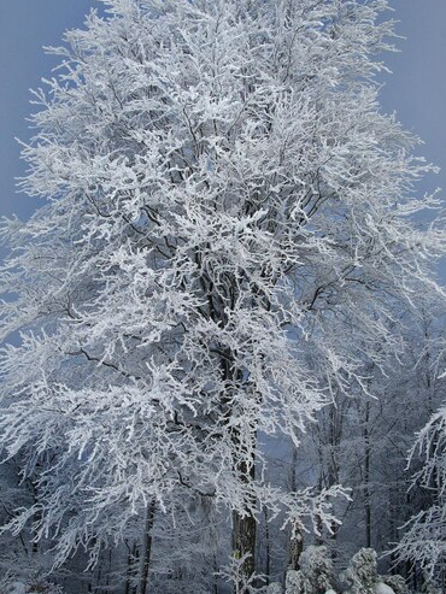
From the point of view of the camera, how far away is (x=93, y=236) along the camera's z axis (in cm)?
845

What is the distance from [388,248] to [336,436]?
388 inches

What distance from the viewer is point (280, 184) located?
24.1ft

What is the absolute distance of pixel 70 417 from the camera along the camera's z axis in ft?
23.1

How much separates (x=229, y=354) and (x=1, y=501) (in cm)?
1564

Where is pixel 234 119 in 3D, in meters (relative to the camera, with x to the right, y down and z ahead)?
(0.15, -2.33, 7.76)

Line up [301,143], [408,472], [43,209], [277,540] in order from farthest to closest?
[277,540]
[408,472]
[43,209]
[301,143]

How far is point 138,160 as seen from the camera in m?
7.07

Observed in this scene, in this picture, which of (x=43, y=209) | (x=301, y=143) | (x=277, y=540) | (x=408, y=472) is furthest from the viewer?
(x=277, y=540)

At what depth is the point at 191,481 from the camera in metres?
7.95

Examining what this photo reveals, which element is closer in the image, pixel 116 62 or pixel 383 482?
pixel 116 62

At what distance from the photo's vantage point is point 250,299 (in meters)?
8.13

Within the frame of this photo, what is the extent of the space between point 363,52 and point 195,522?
8.22 m

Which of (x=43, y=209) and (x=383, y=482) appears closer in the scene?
(x=43, y=209)

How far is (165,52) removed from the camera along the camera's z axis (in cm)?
798

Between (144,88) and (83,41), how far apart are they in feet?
4.57

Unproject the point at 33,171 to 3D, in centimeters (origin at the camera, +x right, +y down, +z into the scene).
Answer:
(-268, -177, 823)

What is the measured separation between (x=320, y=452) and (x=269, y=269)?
32.8ft

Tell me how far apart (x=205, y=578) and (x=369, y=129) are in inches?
672

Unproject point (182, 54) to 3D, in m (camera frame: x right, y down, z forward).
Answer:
(-0.53, -3.18, 7.72)

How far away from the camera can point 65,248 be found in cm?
845

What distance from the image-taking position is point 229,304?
26.1ft

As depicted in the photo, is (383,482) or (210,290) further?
(383,482)
